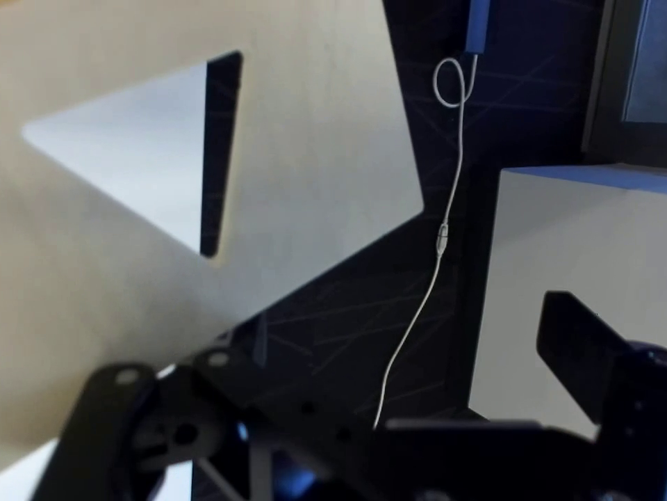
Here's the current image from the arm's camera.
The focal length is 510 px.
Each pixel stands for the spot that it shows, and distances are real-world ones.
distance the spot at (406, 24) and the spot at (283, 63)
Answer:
115.3 centimeters
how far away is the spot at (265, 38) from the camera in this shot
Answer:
11.9 centimeters
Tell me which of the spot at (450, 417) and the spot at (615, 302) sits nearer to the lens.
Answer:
The spot at (615, 302)
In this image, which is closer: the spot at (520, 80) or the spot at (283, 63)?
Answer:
The spot at (283, 63)
